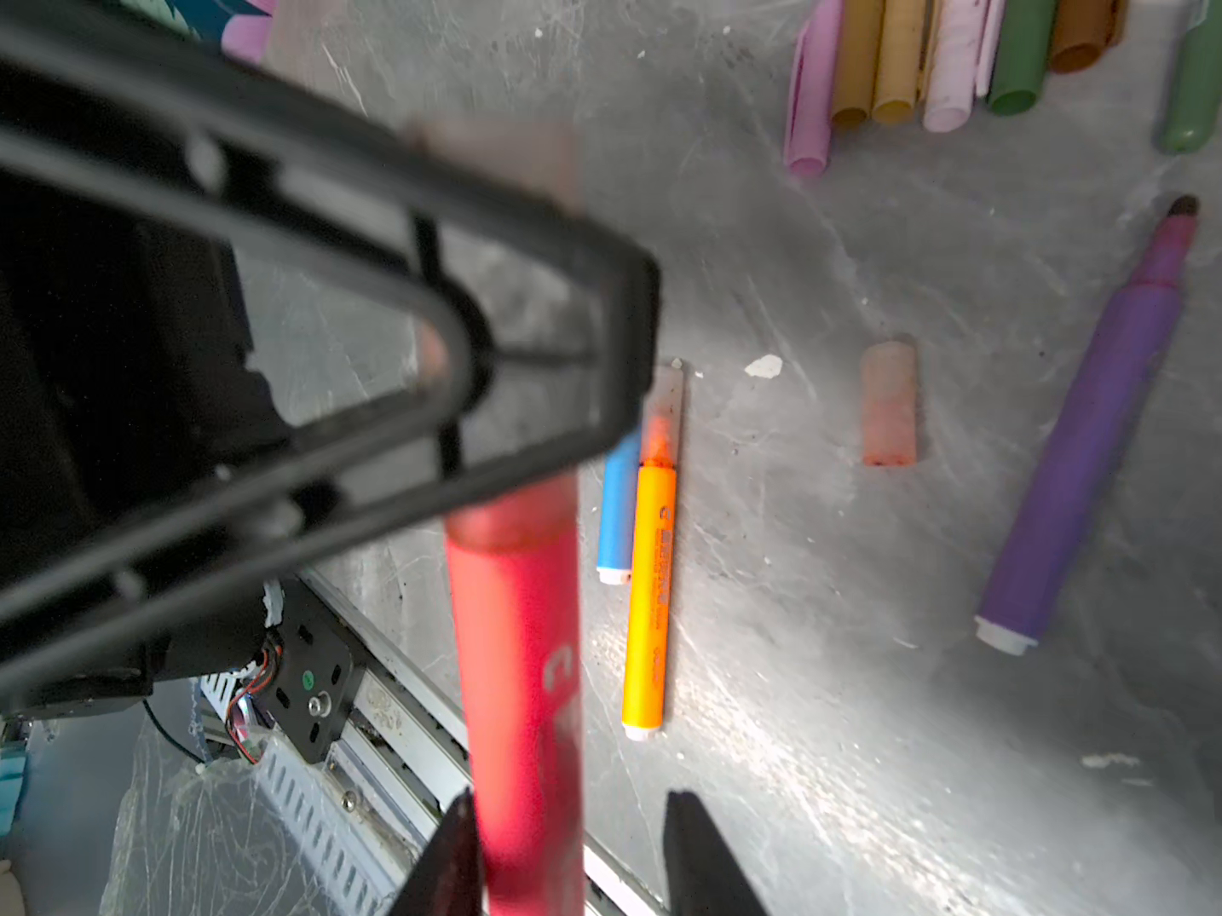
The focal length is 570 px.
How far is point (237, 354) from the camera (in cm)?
8.6
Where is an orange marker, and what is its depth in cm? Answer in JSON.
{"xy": [649, 593], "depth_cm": 22.1}
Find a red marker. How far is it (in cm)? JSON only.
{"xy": [515, 637], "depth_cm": 6.3}
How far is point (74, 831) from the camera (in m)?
0.49
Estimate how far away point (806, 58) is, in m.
0.21
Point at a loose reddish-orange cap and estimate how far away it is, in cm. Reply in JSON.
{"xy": [888, 403], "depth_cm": 18.3}
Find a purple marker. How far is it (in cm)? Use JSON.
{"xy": [1078, 461], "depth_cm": 15.5}
